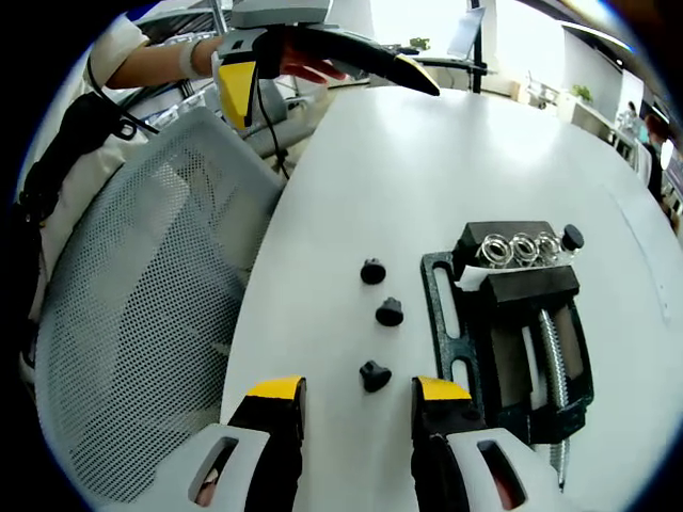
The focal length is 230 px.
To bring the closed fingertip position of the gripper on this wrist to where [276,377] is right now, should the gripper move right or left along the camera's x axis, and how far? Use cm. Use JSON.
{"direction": "left", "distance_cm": 5.7}

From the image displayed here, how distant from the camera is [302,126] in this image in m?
1.210

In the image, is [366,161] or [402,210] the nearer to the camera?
[402,210]

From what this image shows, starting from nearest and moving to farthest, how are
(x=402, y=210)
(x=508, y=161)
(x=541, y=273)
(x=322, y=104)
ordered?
(x=541, y=273), (x=402, y=210), (x=508, y=161), (x=322, y=104)

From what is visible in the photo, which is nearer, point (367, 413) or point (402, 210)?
point (367, 413)

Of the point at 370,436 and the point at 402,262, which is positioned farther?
the point at 402,262

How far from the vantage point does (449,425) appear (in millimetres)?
60

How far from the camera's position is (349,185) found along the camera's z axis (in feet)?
0.777

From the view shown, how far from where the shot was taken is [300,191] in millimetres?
244

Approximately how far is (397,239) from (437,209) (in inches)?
2.16

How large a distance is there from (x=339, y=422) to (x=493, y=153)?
0.367 meters

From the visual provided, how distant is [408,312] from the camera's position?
154mm

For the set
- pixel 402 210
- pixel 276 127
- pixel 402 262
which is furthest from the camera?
pixel 276 127

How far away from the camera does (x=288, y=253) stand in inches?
7.77

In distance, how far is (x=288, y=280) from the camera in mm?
182

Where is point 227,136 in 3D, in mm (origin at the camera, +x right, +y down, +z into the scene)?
(-142, -155, 197)

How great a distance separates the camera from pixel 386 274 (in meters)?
0.172

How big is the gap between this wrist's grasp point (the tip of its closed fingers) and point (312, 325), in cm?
5.2

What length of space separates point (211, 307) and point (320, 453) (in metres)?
0.161

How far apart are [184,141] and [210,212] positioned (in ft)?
0.297

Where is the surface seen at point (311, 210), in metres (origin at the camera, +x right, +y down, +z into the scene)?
(-0.042, -0.062, 0.224)

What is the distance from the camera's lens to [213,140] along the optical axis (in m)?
0.187

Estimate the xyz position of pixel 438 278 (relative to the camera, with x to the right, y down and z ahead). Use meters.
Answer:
(0.065, 0.006, 0.162)

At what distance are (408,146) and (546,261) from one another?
239 mm

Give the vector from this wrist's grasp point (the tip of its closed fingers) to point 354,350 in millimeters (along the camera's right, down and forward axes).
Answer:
(-2, -9, 20)

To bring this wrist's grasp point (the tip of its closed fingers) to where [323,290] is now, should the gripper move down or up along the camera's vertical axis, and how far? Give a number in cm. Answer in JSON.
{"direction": "up", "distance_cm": 4.7}

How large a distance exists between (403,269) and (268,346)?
0.118m
